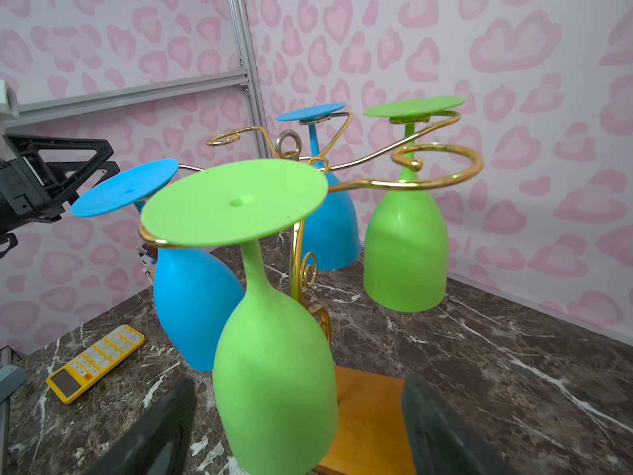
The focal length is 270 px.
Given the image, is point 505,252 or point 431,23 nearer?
point 431,23

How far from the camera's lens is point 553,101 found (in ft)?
1.292

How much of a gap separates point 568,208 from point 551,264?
0.093 meters

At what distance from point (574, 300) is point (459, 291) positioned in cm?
16.3

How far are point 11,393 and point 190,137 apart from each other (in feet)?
1.973

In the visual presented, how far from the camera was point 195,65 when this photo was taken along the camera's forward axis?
0.648 m

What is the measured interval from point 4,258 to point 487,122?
36.20 inches

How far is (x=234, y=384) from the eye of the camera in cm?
12.4

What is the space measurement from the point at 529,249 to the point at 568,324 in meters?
0.118

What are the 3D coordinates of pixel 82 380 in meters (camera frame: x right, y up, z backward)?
(-0.396, -0.225, -0.417)

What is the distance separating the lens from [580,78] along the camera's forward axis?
1.214 feet

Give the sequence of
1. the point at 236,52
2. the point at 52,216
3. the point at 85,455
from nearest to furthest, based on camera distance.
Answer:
the point at 52,216 < the point at 85,455 < the point at 236,52

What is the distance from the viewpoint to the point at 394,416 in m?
0.338

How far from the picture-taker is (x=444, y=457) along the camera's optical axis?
7.1 centimetres

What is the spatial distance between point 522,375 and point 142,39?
90.1 cm

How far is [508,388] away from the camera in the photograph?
1.235 ft

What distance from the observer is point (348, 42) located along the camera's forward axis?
1.789ft

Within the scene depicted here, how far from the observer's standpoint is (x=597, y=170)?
1.288 ft

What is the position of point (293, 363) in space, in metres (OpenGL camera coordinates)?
(-0.012, -0.056, -0.127)

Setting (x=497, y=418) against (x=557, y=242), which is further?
(x=557, y=242)

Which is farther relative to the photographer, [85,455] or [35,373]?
[35,373]

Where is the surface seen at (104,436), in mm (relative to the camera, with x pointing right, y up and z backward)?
(-308, -269, -359)

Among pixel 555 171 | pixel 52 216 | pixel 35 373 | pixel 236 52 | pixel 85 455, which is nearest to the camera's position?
pixel 52 216
